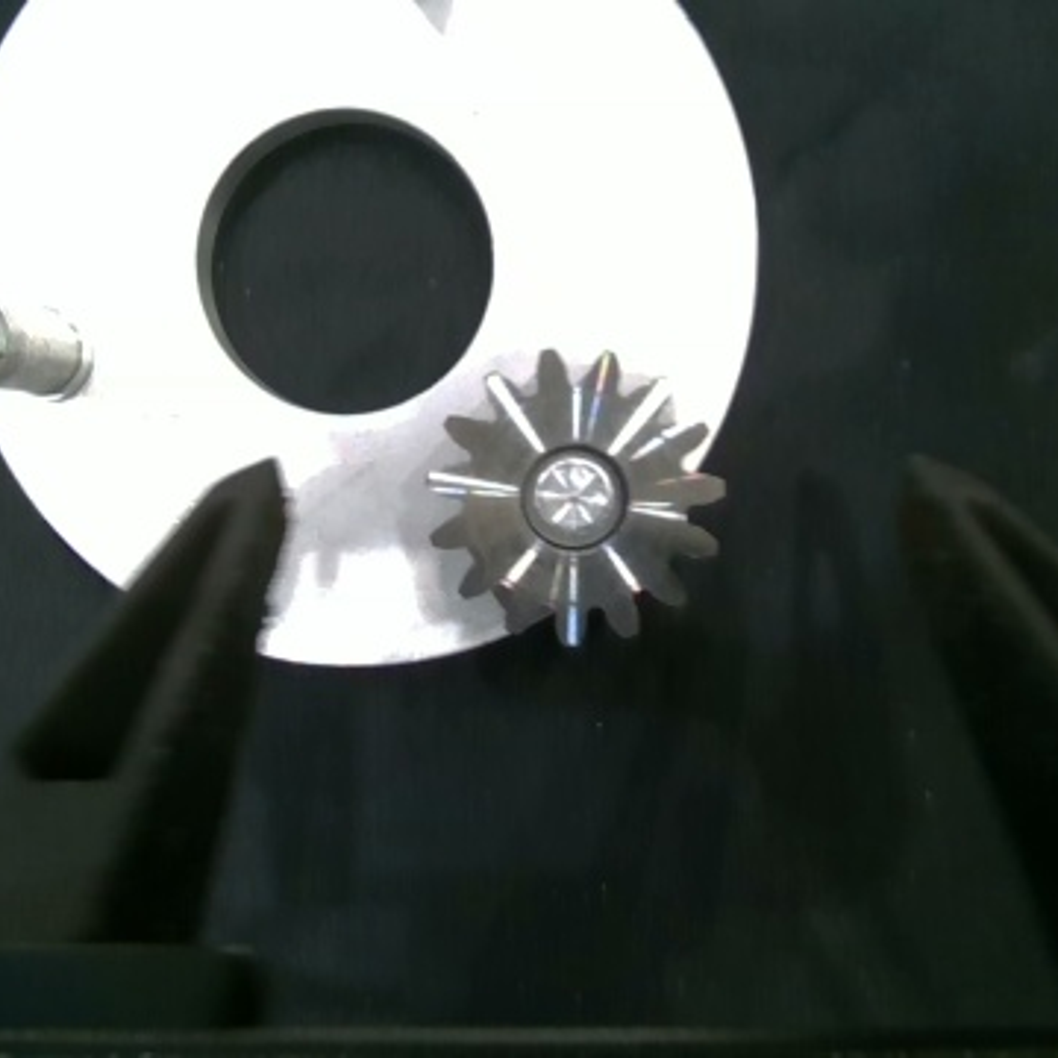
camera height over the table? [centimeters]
~17.2 cm
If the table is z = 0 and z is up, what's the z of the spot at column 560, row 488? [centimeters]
~3.5 cm
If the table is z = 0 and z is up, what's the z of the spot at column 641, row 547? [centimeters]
~3.7 cm
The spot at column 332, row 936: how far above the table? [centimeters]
~0.0 cm
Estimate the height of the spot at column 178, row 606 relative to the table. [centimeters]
~7.7 cm
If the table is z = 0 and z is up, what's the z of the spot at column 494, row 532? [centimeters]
~3.5 cm
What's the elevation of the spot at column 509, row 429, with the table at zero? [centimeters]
~3.3 cm
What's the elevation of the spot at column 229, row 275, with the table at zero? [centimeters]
~0.0 cm
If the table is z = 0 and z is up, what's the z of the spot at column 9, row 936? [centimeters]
~10.9 cm
